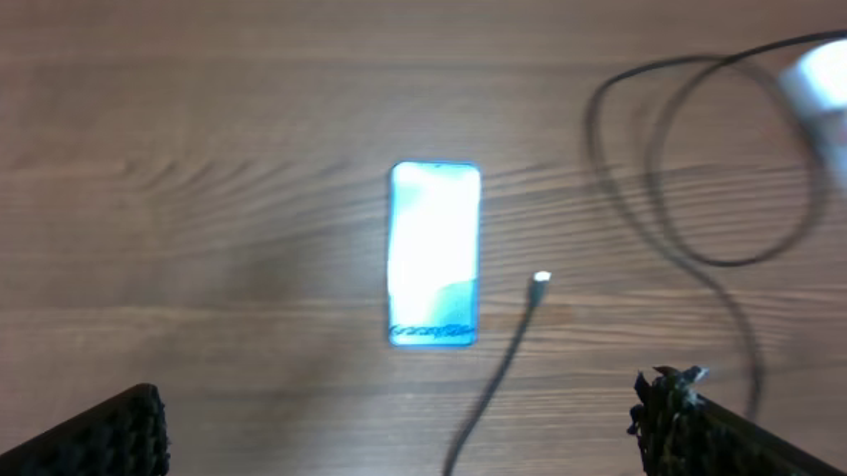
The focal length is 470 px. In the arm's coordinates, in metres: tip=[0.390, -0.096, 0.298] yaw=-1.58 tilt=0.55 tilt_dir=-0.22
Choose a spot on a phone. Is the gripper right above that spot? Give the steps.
Phone: pixel (434, 221)
Going straight down, the gripper lands at: (340, 312)
Offset right in the picture ≈ 0.078 m
Offset up in the picture ≈ 0.079 m
Picture right, in the arm's axes = (cos(yaw), sin(yaw)) = (cos(-1.58), sin(-1.58)) = (-0.009, -1.000)
Picture up, in the arm's axes = (-sin(yaw), cos(yaw)) = (1.000, -0.009)
Move = offset right × picture right + offset up × picture up = 0.078 × (-0.009, -1.000) + 0.079 × (1.000, -0.009) = (0.078, -0.079) m
New position = tip + move = (0.390, -0.096) + (0.078, -0.079) = (0.468, -0.175) m
Length of the move = √(0.078² + (-0.079)²) = 0.111 m
Lined up (within 0.02 m)? 0.111 ≥ 0.02, so no
